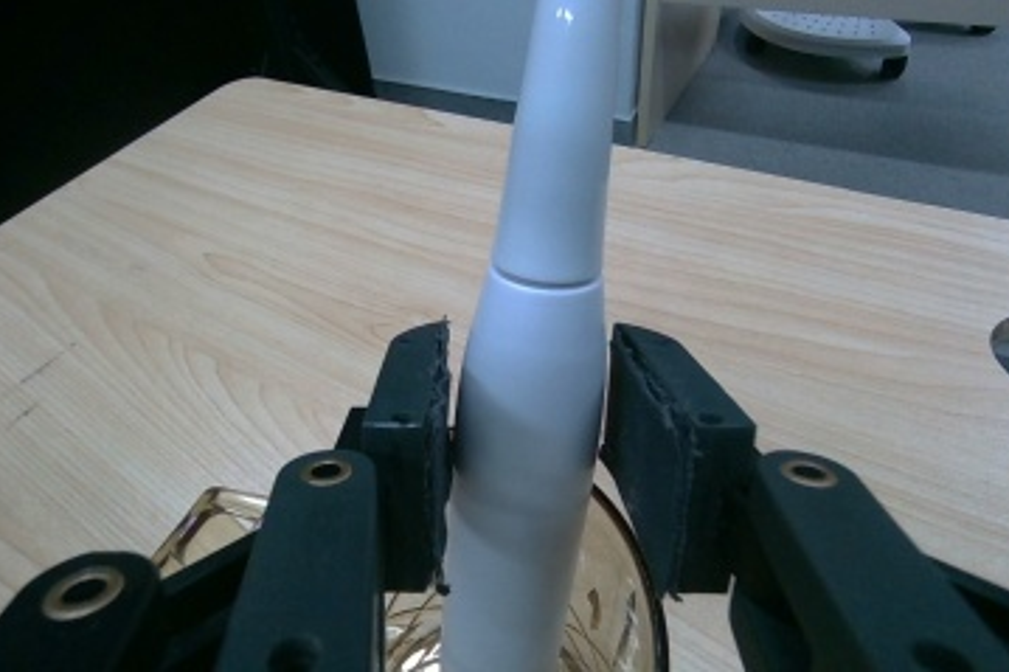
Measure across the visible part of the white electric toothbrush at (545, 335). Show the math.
True size ≈ 1.9 cm
Endpoints: (474, 328), (606, 341)
Apparent size = sqrt((606 - 474)^2 + (341 - 328)^2) = 133 px
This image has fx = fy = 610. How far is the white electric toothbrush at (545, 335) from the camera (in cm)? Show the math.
Distance from the camera = focal length * true size / apparent size = 610 * 1.9 / 133 = 8.7 cm
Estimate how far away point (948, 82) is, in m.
1.392
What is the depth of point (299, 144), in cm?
41.2
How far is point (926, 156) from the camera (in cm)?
122.1
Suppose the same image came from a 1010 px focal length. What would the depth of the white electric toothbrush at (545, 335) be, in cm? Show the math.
Distance from the camera = focal length * true size / apparent size = 1010 * 1.9 / 133 = 14.4 cm
